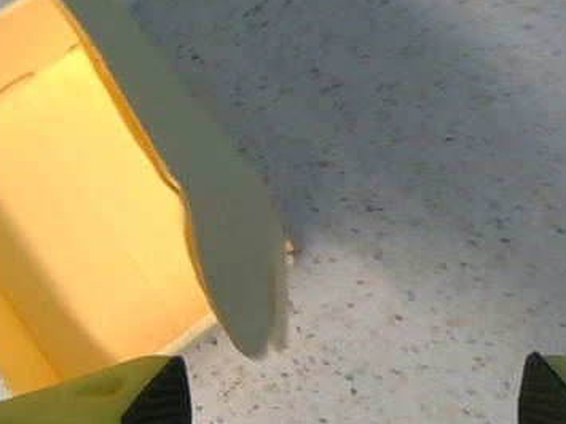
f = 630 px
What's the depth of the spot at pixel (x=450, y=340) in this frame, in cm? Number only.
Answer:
26.5
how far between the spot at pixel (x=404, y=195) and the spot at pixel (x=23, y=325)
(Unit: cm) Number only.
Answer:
16.9
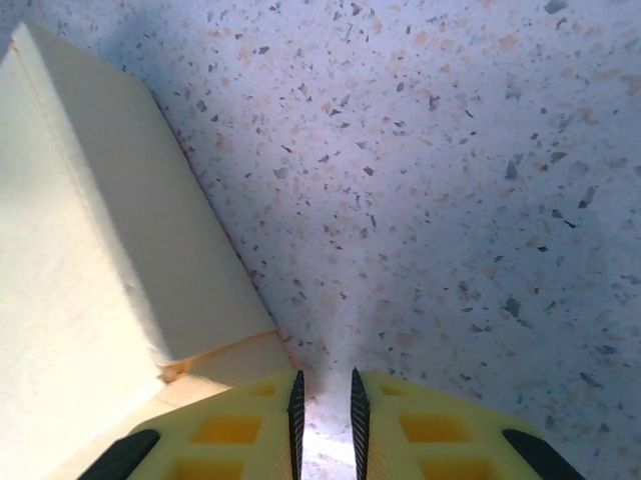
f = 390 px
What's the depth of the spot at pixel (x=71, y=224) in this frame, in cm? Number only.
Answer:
9.5
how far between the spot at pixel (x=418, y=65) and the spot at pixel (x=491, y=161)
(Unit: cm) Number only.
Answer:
3.1
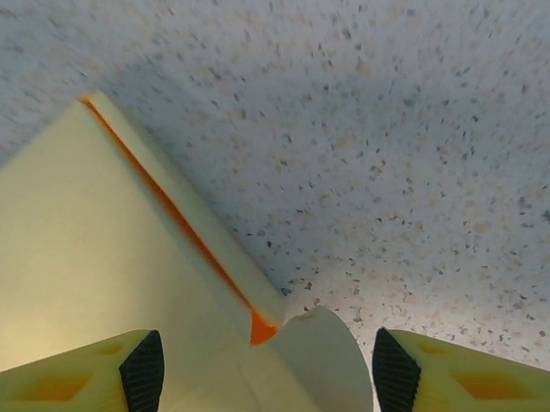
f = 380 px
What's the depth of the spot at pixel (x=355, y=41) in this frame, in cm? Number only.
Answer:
16.5
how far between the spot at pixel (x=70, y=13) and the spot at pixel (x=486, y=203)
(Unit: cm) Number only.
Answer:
20.3
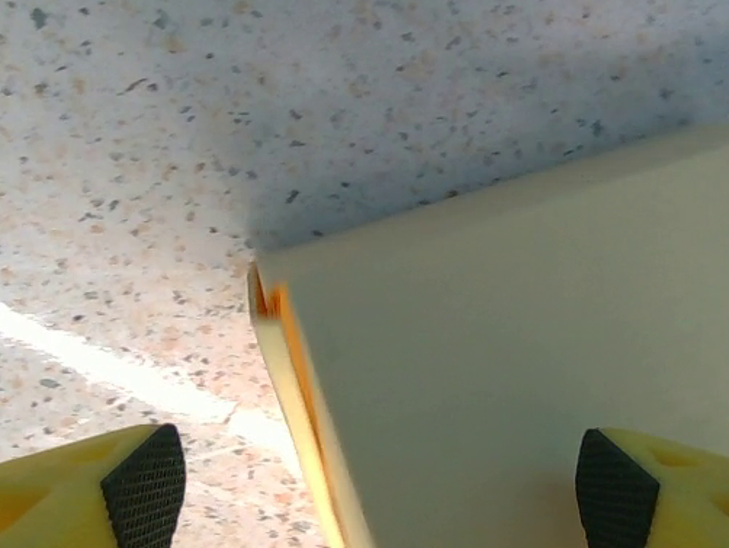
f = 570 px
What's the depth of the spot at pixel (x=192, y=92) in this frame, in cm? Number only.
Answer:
14.2
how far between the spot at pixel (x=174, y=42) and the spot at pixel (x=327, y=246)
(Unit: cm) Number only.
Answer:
6.3
